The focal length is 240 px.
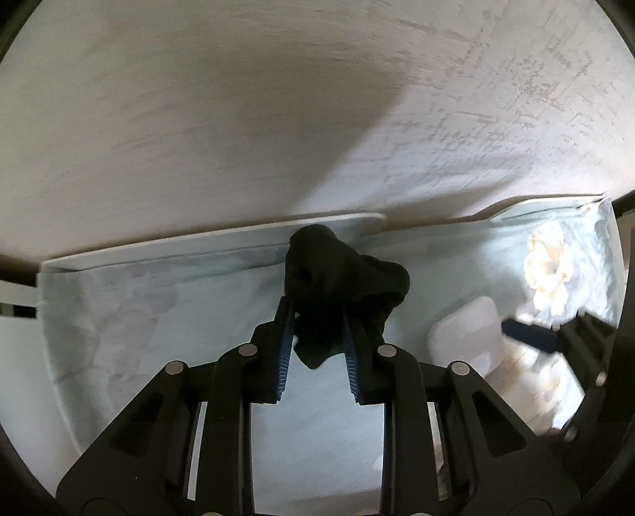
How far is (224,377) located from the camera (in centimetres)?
6.3

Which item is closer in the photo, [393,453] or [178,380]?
[393,453]

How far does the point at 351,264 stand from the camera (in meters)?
0.111

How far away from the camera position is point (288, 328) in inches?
3.75

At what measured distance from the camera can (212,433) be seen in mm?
45

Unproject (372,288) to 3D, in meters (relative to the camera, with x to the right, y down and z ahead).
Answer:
(0.026, 0.014, 0.109)

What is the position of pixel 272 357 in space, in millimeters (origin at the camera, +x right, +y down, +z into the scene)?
(-14, 33, 77)

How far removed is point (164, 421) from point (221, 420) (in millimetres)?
19

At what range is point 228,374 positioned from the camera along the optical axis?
0.065 meters

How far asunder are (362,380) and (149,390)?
6.9 centimetres

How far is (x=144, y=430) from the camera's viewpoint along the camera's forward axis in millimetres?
45

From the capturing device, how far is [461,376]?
5.9 cm

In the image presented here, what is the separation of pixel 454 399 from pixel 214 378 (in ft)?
0.236

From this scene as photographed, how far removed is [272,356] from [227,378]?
1.9 centimetres

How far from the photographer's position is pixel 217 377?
0.206ft
